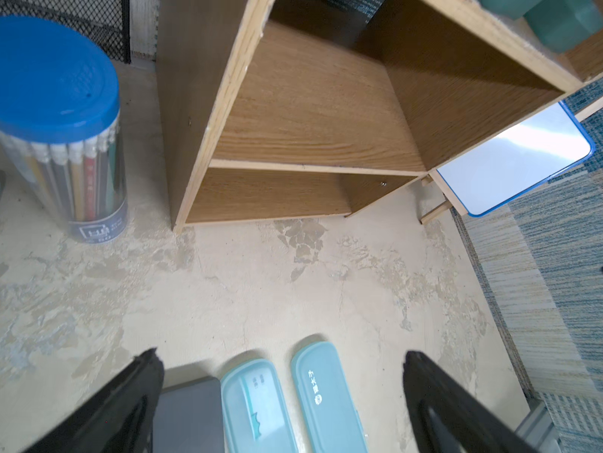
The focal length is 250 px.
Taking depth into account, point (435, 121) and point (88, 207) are 0.40 m apart.
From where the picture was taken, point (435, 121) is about 0.35 m away.
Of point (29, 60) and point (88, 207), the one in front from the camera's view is point (29, 60).
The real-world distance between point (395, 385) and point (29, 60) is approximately 0.54 m.
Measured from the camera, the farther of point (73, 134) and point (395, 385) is point (395, 385).
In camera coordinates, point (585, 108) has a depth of 0.48 m.
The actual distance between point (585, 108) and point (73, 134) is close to 0.73 m.
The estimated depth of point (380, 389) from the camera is 0.41 m.
